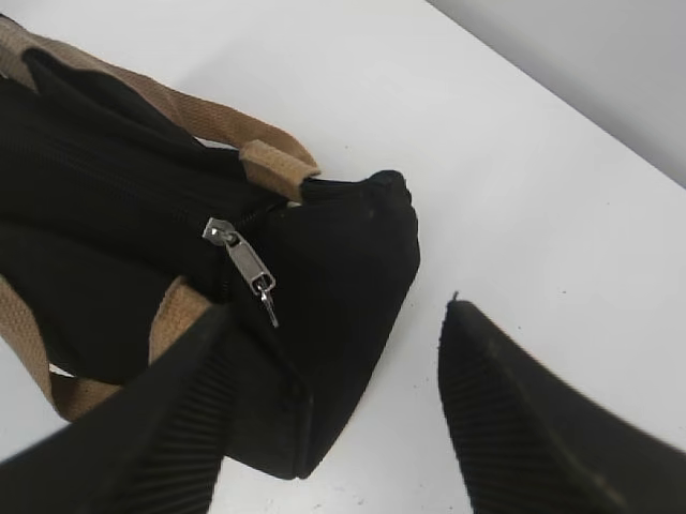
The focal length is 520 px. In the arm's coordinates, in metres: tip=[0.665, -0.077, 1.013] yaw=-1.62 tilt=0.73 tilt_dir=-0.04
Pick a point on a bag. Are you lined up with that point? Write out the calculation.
Bag: pixel (136, 227)
Going straight down, the gripper lands at: (339, 381)
Gap right in the image ≈ -0.070 m
Gap up in the image ≈ 0.048 m
Image right, in the arm's axes = (cos(yaw), sin(yaw)) = (cos(-1.62), sin(-1.62)) = (-0.049, -0.999)
Image up, in the arm's axes = (-sin(yaw), cos(yaw)) = (0.999, -0.049)
Move = gap right × image right + gap up × image up = -0.070 × (-0.049, -0.999) + 0.048 × (0.999, -0.049) = (0.051, 0.068) m
New position = tip + move = (0.665, -0.077) + (0.051, 0.068) = (0.716, -0.009) m
Length of the move = √(0.051² + 0.068²) = 0.085 m
Lined up (within 0.02 m)? 0.085 ≥ 0.02, so no
